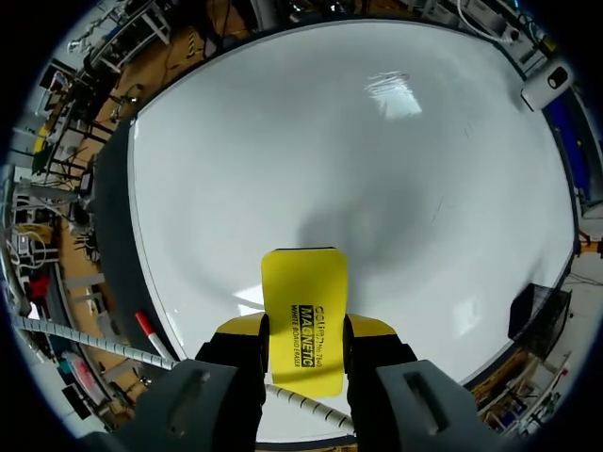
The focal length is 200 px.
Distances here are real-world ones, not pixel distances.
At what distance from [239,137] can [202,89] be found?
11.7 cm

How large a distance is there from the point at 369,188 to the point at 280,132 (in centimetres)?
10.3

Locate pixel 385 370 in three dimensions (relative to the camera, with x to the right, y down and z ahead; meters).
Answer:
(0.029, 0.052, 0.055)

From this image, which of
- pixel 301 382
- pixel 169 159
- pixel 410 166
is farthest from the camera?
pixel 169 159

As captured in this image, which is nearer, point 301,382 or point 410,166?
point 301,382

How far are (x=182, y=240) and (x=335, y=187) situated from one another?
0.170 m

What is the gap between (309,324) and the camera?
0.343ft

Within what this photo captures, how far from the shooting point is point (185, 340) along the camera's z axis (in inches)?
7.33

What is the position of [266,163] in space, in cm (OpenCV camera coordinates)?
(-3.9, -6.4, 18.1)

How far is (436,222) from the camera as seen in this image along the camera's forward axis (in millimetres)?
167

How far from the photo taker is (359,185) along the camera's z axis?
17.4 centimetres

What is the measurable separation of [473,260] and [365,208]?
0.473 ft

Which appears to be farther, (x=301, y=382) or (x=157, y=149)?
(x=157, y=149)

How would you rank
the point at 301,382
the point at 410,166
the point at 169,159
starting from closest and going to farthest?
the point at 301,382 < the point at 410,166 < the point at 169,159

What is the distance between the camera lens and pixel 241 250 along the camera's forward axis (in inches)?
7.13

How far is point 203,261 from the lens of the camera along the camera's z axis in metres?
0.184

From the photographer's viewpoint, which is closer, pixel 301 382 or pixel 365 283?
pixel 301 382

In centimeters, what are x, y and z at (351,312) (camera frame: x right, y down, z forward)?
(4.3, 7.7, 17.2)

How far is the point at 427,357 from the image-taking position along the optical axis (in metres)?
0.164

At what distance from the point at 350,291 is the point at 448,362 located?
7.10 inches

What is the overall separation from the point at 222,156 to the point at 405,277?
8.63 inches

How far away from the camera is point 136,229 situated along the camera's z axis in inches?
7.65

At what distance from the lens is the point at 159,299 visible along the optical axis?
0.190 m
